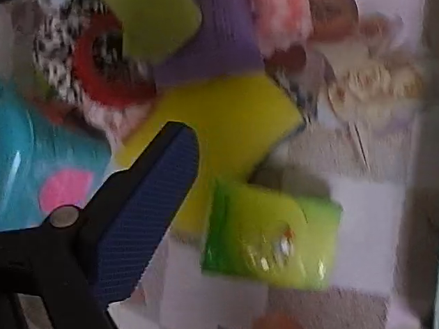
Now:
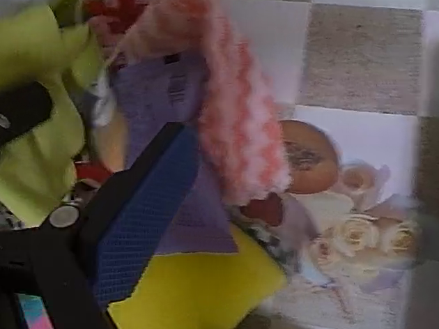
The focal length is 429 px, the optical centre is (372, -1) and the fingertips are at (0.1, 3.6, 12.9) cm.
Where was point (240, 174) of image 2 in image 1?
[268, 20]
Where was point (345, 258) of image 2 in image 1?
[360, 101]
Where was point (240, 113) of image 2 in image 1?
out of view
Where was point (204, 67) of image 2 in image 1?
out of view
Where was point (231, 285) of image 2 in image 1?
[251, 129]
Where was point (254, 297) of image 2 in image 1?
[272, 141]
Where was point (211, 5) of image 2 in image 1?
out of view
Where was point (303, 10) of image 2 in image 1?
out of view
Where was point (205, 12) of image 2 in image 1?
out of view
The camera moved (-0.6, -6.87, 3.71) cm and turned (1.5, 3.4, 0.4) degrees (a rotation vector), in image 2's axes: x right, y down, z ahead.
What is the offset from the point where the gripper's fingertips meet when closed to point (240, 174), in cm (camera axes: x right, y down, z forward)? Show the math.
Match in image 1: (268, 20)
Lens distortion: too large to triangulate
Estimated depth ≈ 18.3 cm
Right of the camera ≈ -6.2 cm
Down from the camera ≈ 8.2 cm
Offset = (right, down, depth) − fingertips = (-6.2, 8.2, 18.3) − (0.1, 3.6, 12.9) = (-6.3, 4.6, 5.4) cm
If I closed now, would that point be between the fingertips? no
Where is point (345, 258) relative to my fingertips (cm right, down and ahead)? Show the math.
Match in image 1: (360, 101)
Lens distortion: too large to triangulate
Estimated depth ≈ 18.7 cm
Right of the camera ≈ -1.3 cm
Down from the camera ≈ 13.0 cm
Offset = (right, down, depth) − fingertips = (-1.3, 13.0, 18.7) − (0.1, 3.6, 12.9) = (-1.4, 9.4, 5.8) cm
If I closed now, would that point be between the fingertips? no
